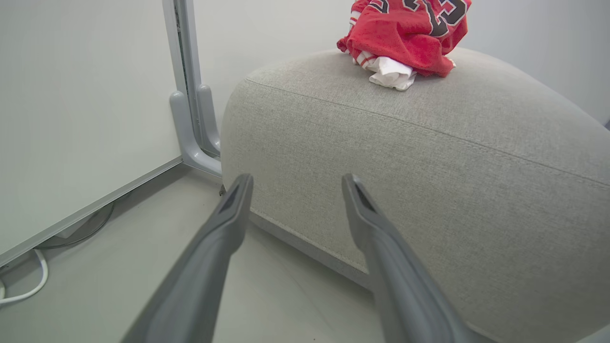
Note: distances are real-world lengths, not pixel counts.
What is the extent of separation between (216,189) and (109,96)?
12.35 inches

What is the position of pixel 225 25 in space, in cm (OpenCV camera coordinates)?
(-20.3, -35.8, 58.9)

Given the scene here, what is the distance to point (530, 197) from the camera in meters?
0.205

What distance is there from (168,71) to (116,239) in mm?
374

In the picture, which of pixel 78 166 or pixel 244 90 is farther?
pixel 78 166

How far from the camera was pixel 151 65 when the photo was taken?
18.20 inches

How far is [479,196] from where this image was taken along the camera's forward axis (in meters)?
0.222

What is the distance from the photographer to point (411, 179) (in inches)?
9.75

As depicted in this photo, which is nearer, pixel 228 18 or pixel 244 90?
pixel 244 90

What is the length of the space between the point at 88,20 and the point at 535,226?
639mm

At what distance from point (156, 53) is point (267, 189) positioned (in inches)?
14.64

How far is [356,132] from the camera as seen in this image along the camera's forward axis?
10.57 inches

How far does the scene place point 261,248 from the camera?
493 mm

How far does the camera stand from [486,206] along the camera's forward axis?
0.725 feet

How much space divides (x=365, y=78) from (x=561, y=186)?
0.229 m

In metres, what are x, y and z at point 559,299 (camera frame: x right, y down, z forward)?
(0.252, 0.134, 0.213)

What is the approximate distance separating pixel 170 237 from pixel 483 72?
653 millimetres

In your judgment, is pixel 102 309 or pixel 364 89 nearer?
pixel 364 89

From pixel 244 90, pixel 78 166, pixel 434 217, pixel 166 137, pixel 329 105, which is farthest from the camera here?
pixel 166 137

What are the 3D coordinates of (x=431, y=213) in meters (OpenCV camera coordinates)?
(0.135, 0.052, 0.248)

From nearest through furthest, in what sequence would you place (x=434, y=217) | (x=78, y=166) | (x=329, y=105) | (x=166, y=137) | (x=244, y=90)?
(x=434, y=217), (x=329, y=105), (x=244, y=90), (x=78, y=166), (x=166, y=137)

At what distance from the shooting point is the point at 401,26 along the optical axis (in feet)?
0.898

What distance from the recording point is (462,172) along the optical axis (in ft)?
0.743
